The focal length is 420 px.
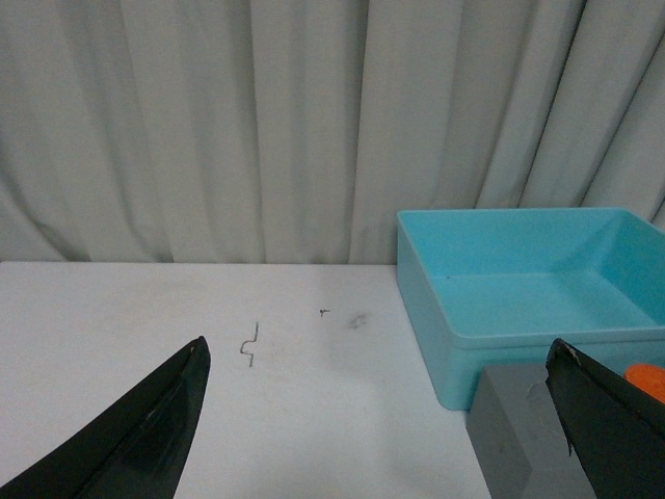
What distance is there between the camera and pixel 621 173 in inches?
20.72

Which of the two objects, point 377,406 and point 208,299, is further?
point 208,299

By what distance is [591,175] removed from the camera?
1.766ft

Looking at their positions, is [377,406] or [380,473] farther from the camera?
[377,406]

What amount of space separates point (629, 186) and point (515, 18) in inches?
10.74

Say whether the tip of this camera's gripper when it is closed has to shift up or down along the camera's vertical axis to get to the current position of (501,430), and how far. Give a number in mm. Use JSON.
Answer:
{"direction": "down", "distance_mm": 108}

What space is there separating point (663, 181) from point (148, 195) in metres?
0.682

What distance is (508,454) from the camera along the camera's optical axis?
0.293m

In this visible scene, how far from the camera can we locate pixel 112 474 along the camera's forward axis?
0.210 feet

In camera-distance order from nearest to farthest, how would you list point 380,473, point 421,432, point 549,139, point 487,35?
1. point 380,473
2. point 421,432
3. point 487,35
4. point 549,139

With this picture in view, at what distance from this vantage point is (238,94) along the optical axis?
475mm

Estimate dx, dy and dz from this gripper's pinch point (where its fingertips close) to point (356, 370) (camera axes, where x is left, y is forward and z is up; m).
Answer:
(-0.017, 0.335, -0.100)

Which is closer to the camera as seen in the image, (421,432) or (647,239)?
(421,432)

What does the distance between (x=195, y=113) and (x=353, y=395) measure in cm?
35.6

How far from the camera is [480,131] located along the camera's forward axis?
509 mm

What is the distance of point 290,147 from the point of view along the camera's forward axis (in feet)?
1.637

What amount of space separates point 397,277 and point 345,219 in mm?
105

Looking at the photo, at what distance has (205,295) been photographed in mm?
543

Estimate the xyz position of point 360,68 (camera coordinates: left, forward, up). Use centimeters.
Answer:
(-3.1, 46.2, 21.0)

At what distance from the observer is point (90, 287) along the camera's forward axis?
1.823 ft

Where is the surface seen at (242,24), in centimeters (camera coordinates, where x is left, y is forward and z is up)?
(9.6, 43.9, 24.7)

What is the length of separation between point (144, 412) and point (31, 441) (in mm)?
396

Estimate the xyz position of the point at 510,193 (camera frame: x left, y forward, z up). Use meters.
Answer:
(-0.237, 0.550, 0.082)

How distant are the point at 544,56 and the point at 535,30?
0.102 feet

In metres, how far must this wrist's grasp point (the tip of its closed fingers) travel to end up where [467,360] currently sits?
0.276

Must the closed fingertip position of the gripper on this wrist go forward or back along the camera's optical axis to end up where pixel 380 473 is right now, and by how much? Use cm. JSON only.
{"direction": "forward", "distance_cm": 24.0}

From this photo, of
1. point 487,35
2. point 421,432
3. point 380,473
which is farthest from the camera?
point 487,35
